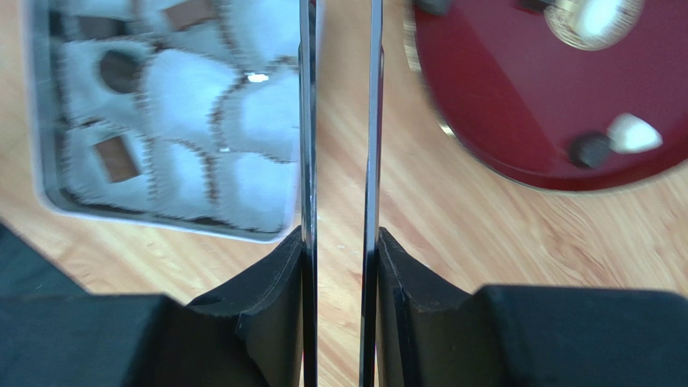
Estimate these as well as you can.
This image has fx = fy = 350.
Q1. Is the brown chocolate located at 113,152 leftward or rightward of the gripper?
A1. Left

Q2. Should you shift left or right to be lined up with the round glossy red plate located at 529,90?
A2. Right

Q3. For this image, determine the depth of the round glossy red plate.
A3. 11.1 inches

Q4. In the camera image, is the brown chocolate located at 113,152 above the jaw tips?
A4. Yes

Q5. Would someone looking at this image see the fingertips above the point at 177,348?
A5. Yes

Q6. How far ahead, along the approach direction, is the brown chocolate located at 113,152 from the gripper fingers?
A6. 4.6 inches

